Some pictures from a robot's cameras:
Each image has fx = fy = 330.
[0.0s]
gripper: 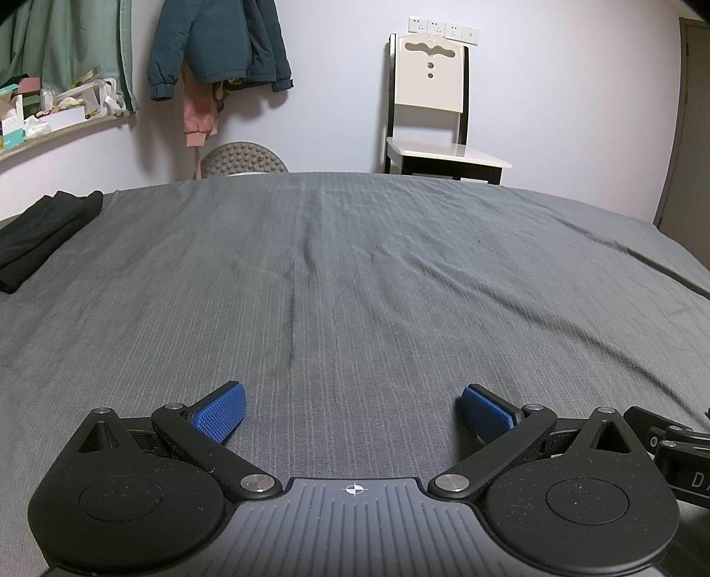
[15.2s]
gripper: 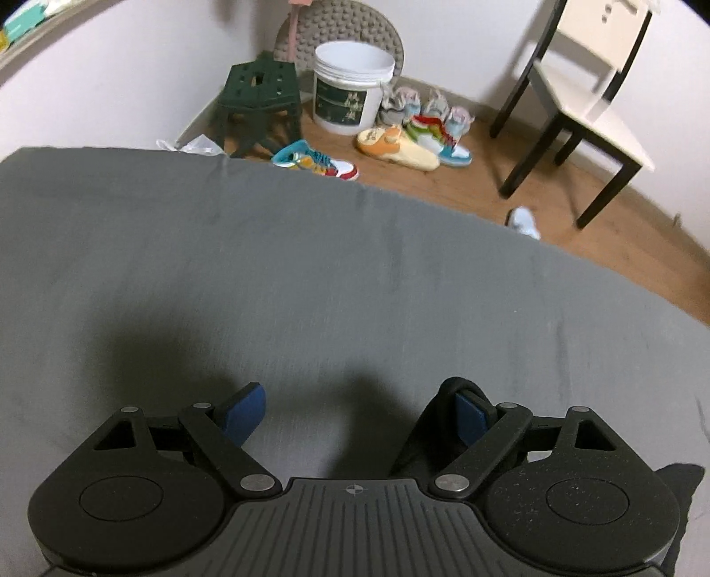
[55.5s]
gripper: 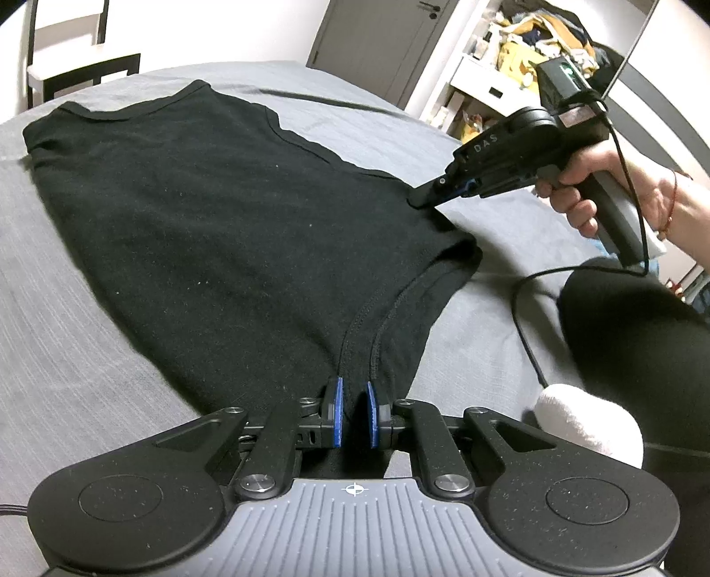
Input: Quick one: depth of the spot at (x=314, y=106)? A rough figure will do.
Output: Roughly 44 centimetres.
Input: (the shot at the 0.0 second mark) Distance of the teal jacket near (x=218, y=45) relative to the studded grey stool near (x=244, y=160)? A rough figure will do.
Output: Around 63 centimetres.
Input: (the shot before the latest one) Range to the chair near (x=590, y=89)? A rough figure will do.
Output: Close to 80 centimetres.
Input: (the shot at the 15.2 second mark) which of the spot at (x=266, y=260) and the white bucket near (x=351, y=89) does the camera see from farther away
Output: The white bucket near (x=351, y=89) is further.
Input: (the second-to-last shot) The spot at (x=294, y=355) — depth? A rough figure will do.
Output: It's 19 centimetres away.
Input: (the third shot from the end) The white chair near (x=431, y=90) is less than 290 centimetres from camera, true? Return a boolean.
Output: True
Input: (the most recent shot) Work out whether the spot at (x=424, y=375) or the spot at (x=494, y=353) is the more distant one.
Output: Looks like the spot at (x=494, y=353).
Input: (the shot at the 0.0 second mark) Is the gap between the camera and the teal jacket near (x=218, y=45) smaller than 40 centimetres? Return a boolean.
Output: False
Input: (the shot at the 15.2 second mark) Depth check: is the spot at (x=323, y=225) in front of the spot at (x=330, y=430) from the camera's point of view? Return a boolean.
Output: False
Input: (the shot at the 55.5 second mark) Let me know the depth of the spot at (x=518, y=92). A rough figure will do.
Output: I'd say 118 centimetres.
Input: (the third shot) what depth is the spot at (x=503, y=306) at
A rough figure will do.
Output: About 28 centimetres.
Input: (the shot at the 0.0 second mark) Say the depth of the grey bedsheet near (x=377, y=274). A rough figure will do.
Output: About 23 centimetres from the camera.
